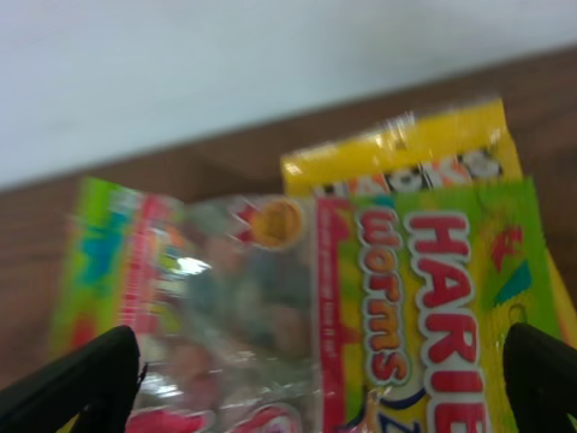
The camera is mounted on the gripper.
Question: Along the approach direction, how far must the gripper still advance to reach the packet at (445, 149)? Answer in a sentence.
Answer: Depth-wise, along the approach, the packet at (445, 149) lies in front of the fingers by 107 millimeters.

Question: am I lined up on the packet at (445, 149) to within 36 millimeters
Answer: Nope

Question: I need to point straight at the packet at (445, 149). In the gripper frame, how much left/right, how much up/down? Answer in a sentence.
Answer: The sideways and vertical offset from the gripper's axis to the packet at (445, 149) is 60 millimeters to the right and 23 millimeters up.

